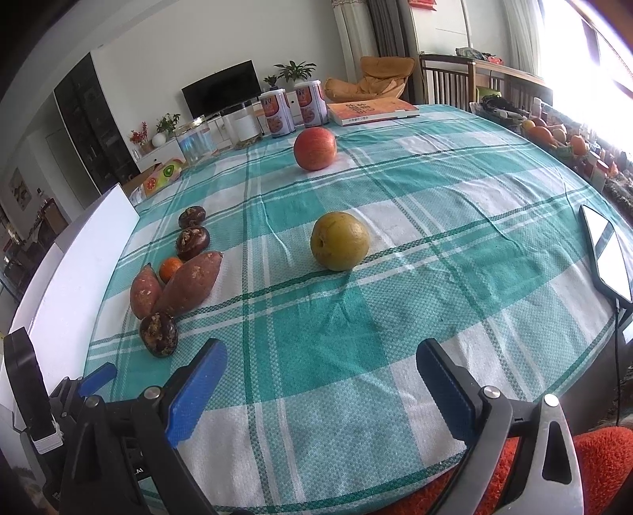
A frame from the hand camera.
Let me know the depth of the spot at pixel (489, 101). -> 55.5 cm.
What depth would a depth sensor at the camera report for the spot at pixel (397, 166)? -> 31.5 cm.
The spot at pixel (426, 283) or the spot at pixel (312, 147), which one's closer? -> The spot at pixel (426, 283).
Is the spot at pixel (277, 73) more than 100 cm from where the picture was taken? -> Yes.
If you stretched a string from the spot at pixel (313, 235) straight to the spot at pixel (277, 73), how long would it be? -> 290.4 cm.
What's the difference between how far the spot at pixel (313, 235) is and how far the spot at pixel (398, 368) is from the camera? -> 5.5 cm.
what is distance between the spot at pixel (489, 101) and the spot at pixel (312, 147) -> 81.0 cm.
